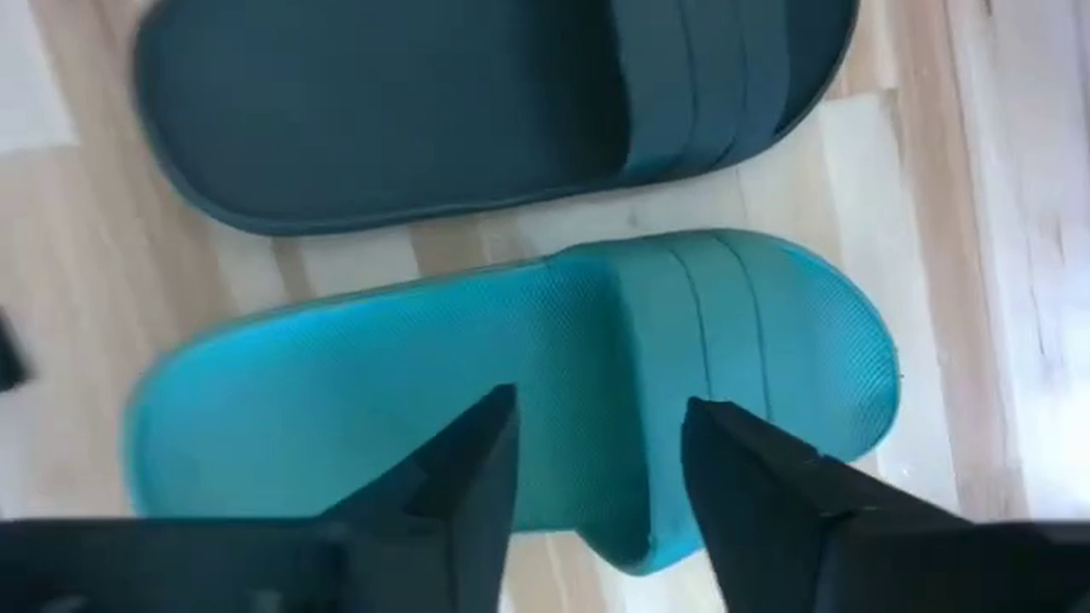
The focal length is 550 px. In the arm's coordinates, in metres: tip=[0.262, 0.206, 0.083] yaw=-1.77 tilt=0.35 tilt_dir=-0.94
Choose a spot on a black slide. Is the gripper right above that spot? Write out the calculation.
Black slide: pixel (445, 103)
Where the gripper would land: (527, 344)
Gap right in the image ≈ -0.024 m
Gap up in the image ≈ 0.076 m
Image right, in the arm's axes = (cos(yaw), sin(yaw)) = (cos(-1.77), sin(-1.77)) = (-0.198, -0.980)
Image up, in the arm's axes = (-sin(yaw), cos(yaw)) = (0.980, -0.198)
Move = gap right × image right + gap up × image up = -0.024 × (-0.198, -0.980) + 0.076 × (0.980, -0.198) = (0.079, 0.008) m
New position = tip + move = (0.262, 0.206) + (0.079, 0.008) = (0.341, 0.214) m
Length of the move = √(0.079² + 0.008²) = 0.079 m
Lined up (within 0.02 m)? 0.079 ≥ 0.02, so no
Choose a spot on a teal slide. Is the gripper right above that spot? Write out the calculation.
Teal slide: pixel (460, 366)
Where the gripper would land: (527, 344)
Gap right in the image ≈ -0.021 m
Gap up in the image ≈ -0.007 m
Image right, in the arm's axes = (cos(yaw), sin(yaw)) = (cos(-1.77), sin(-1.77)) = (-0.198, -0.980)
Image up, in the arm's axes = (-sin(yaw), cos(yaw)) = (0.980, -0.198)
Move = gap right × image right + gap up × image up = -0.021 × (-0.198, -0.980) + (-0.007) × (0.980, -0.198) = (-0.003, 0.022) m
New position = tip + move = (0.262, 0.206) + (-0.003, 0.022) = (0.259, 0.228) m
Length of the move = √((-0.003)² + 0.022²) = 0.022 m
Lined up (within 0.02 m)? 0.022 ≥ 0.02, so no
